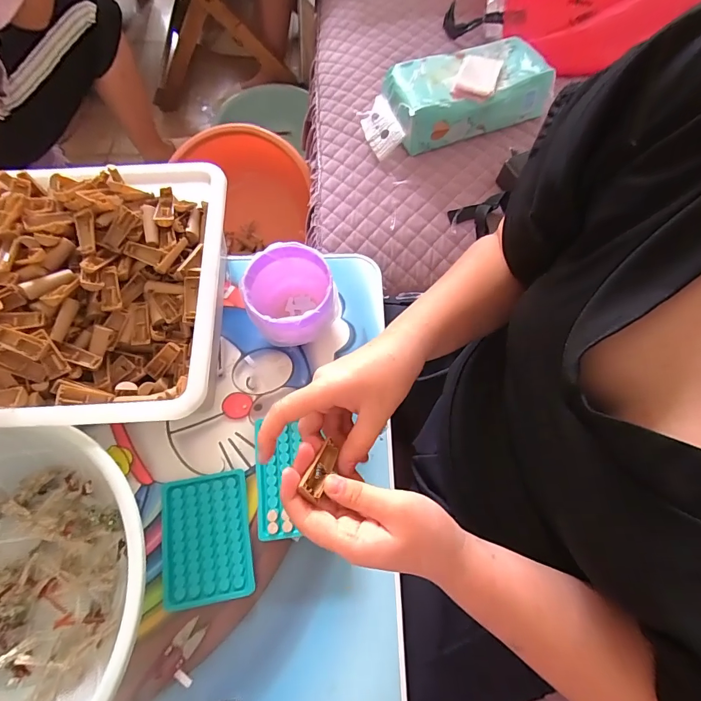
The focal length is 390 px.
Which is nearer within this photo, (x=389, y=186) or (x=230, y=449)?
(x=230, y=449)

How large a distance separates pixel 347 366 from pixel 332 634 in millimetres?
302

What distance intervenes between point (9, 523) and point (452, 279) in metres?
0.562

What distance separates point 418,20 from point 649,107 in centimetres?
94.1

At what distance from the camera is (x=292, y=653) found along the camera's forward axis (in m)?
0.406

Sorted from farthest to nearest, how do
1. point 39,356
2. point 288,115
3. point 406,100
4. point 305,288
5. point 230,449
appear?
point 288,115, point 406,100, point 305,288, point 230,449, point 39,356

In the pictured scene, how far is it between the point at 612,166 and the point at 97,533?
1.880 ft

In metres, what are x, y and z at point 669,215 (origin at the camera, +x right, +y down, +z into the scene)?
(0.167, -0.071, 0.206)

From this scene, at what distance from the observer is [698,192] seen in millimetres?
196

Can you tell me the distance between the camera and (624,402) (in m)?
0.232

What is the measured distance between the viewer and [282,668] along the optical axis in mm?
401

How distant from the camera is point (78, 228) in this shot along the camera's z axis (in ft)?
1.502

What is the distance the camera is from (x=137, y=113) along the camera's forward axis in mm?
1115

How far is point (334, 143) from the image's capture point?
788mm

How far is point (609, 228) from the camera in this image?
0.769ft

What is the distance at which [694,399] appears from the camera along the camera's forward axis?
0.666 ft

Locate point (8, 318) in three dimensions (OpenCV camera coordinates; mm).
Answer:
(-352, -33, 404)

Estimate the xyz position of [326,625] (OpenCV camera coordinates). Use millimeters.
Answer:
(-26, 291, 417)

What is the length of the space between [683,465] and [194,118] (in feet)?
5.546

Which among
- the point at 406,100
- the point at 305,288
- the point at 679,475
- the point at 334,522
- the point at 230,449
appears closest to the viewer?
the point at 679,475

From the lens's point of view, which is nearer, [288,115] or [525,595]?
[525,595]

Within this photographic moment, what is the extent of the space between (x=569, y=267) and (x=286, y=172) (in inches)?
34.33

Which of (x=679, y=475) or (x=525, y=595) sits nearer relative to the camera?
(x=679, y=475)
